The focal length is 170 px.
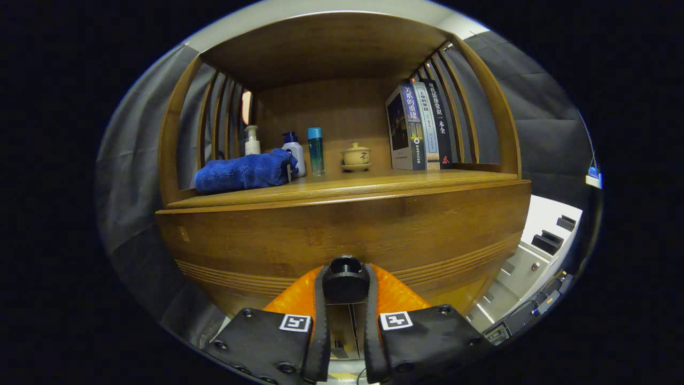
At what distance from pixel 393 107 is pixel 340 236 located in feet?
1.430

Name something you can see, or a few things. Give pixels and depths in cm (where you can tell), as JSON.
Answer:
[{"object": "small lidded teacup", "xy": [356, 155], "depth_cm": 43.4}, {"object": "white bottle", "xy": [294, 152]}, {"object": "teal-capped tube", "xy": [316, 151], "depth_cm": 43.7}, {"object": "rolled blue towel", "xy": [242, 171], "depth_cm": 23.1}, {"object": "black drawer knob", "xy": [345, 274]}, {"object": "table", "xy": [374, 185]}]

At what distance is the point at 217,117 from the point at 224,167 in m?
0.197

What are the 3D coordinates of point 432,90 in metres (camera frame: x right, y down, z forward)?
(0.210, -0.307, 0.309)

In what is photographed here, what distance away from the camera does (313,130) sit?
41.7 cm

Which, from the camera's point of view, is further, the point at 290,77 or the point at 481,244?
the point at 290,77

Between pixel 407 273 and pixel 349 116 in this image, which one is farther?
pixel 349 116

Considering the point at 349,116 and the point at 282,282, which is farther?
the point at 349,116

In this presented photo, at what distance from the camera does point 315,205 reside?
0.497 ft

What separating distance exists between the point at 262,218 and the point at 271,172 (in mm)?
119

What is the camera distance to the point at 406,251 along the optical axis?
16.1 cm

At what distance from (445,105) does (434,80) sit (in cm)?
9.3

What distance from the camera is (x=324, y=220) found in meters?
0.153

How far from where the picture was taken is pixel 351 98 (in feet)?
1.556

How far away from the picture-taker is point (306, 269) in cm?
15.7

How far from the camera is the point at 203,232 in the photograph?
15.0 cm

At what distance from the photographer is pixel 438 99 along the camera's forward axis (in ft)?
1.032

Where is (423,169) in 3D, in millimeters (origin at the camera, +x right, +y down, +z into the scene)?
(171, -78, 360)
